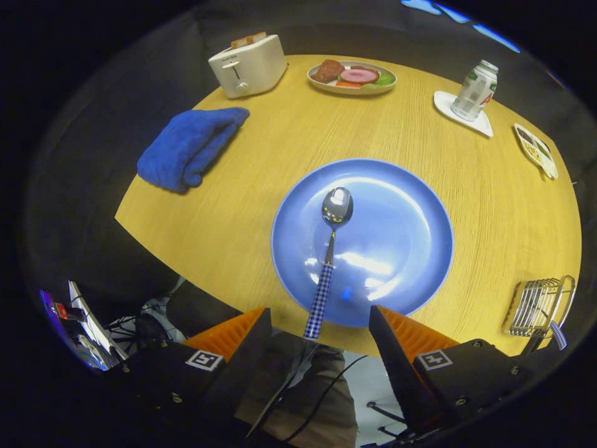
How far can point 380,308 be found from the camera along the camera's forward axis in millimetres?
132

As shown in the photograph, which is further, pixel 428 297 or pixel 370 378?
pixel 370 378

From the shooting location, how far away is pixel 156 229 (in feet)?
1.001

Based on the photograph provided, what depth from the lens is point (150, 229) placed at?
1.014 feet

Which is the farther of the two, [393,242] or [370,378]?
[370,378]

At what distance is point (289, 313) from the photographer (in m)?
0.218

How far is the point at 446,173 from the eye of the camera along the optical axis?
0.235 meters

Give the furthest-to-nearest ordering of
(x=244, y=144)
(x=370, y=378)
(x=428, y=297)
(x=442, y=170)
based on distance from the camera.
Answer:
1. (x=370, y=378)
2. (x=244, y=144)
3. (x=442, y=170)
4. (x=428, y=297)

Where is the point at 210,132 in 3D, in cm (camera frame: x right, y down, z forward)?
(-14.8, -17.0, 27.9)

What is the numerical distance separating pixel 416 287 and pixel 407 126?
296mm

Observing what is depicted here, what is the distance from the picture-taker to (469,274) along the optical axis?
183 mm

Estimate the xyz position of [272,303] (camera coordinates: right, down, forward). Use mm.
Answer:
(-33, 109, 226)

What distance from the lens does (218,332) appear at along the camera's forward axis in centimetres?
10.1

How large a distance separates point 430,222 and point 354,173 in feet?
0.384

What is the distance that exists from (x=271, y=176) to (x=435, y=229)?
23.4 centimetres

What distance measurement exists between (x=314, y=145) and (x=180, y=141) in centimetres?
22.8

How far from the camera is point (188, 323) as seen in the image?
50.9 centimetres
